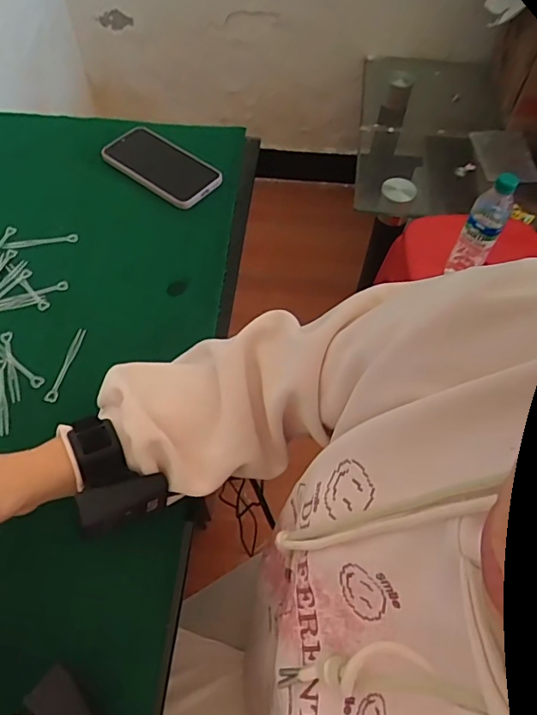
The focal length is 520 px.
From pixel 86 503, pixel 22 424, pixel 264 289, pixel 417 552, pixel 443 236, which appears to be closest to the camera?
pixel 417 552

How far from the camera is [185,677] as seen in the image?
1.751ft

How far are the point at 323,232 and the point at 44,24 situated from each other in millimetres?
912

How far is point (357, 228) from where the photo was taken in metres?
1.601

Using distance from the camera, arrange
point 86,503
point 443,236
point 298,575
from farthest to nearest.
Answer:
point 443,236 → point 86,503 → point 298,575

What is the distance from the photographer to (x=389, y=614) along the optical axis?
0.286 metres

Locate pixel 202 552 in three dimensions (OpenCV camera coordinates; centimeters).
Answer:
(-13.8, 40.6, 108.1)

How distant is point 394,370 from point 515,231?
881mm

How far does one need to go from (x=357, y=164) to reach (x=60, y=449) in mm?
1484

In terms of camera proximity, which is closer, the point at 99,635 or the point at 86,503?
the point at 86,503

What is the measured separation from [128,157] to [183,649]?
59.9cm

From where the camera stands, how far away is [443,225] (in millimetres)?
1048

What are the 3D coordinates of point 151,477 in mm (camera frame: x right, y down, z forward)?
(-94, 96, 419)

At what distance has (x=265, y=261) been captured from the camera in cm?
150.8

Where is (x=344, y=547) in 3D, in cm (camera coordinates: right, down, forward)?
(4.5, 11.2, 30.5)

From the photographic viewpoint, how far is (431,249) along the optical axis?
3.522 ft

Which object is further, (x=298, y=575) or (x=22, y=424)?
(x=22, y=424)

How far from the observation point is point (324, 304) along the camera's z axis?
1.472 meters

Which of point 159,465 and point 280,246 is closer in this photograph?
point 159,465

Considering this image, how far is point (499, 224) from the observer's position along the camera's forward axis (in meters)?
0.857

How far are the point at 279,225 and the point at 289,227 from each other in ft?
0.119

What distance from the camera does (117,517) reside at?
0.385 metres

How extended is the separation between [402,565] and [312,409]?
0.531 feet
